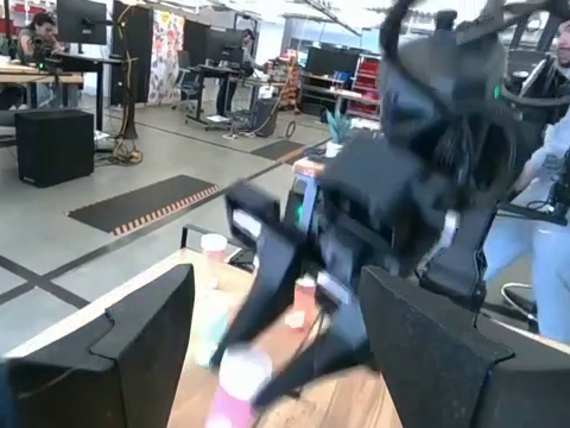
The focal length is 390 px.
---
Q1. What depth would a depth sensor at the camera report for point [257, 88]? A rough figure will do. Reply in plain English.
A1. The depth of point [257, 88] is 5.7 metres.

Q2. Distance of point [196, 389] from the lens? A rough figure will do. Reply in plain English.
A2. The camera is separated from point [196, 389] by 0.3 metres.

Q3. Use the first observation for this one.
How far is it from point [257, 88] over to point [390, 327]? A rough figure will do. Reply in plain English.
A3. The 3D distance between point [257, 88] and point [390, 327] comes to 6.0 metres.

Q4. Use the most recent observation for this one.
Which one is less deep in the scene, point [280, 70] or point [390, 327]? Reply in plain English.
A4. Measured from the camera, the closer of point [280, 70] and point [390, 327] is point [390, 327].

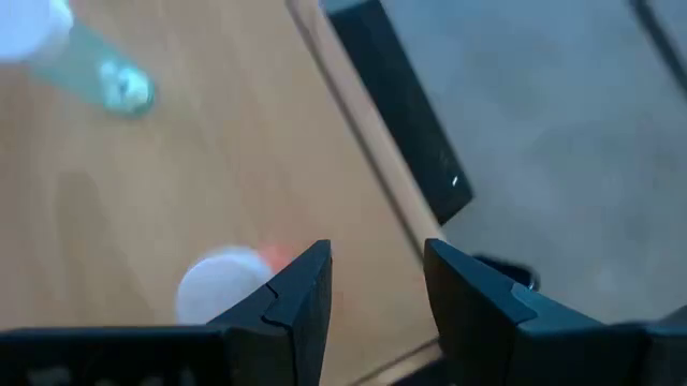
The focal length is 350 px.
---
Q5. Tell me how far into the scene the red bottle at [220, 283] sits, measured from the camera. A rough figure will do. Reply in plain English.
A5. The distance between the camera and the red bottle at [220, 283] comes out to 0.1 metres.

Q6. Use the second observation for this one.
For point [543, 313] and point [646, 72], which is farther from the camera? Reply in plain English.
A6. Between point [646, 72] and point [543, 313], the one that lies farther from the camera is point [646, 72].

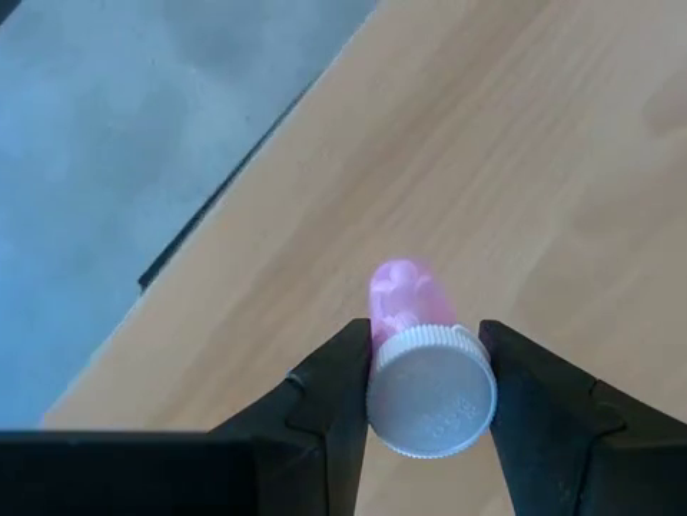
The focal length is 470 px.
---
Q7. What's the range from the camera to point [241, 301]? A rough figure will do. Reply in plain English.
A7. Along the camera's viewing axis, point [241, 301] is 0.2 metres out.

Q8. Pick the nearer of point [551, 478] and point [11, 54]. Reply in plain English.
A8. Measured from the camera, the closer of point [551, 478] and point [11, 54] is point [551, 478].

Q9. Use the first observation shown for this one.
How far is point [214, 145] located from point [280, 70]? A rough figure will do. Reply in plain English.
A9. Point [214, 145] and point [280, 70] sit about 1.6 metres from each other.

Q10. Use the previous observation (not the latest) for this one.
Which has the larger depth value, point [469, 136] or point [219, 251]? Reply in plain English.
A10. Looking at point [469, 136] and point [219, 251], the one further back is point [469, 136].

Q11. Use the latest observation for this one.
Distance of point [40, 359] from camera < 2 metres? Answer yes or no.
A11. yes

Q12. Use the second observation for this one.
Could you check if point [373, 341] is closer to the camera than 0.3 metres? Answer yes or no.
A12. yes

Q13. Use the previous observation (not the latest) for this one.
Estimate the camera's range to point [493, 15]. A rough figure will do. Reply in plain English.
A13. The range from the camera to point [493, 15] is 1.2 metres.

